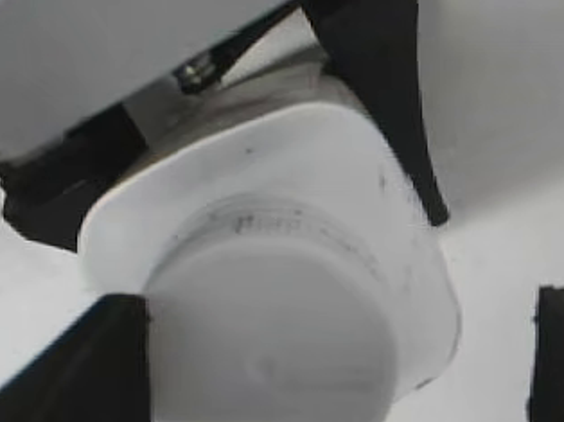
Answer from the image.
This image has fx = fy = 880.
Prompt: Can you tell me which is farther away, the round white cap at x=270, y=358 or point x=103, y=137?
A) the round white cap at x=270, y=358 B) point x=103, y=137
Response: B

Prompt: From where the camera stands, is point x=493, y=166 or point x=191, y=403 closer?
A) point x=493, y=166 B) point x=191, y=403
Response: B

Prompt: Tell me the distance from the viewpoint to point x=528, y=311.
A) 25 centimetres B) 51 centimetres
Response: A

